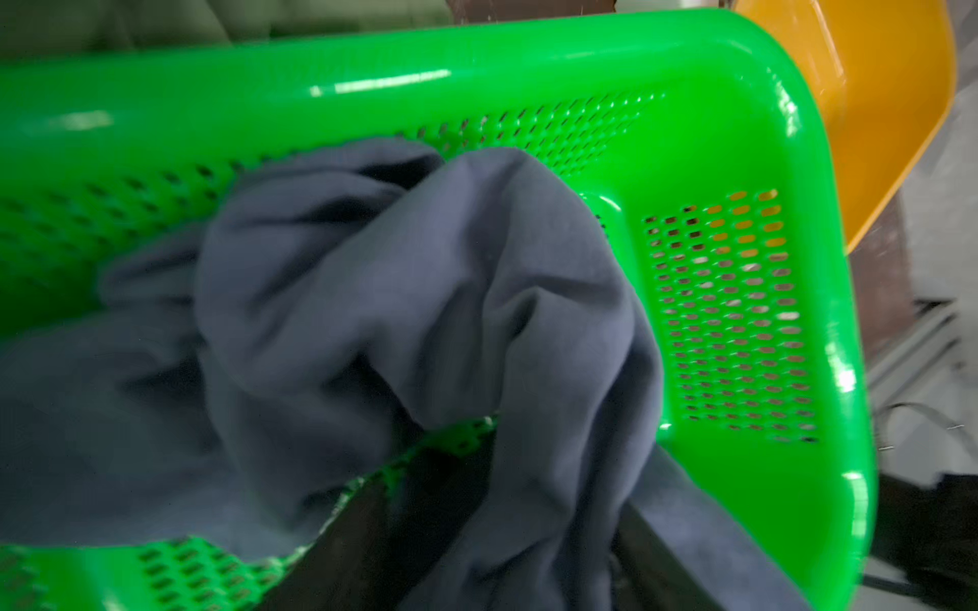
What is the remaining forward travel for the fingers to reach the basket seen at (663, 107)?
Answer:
11.2 cm.
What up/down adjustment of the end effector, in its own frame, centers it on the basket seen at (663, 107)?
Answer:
Up: 9.3 cm.
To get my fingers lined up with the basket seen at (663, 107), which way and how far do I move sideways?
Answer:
Right: 7.9 cm.
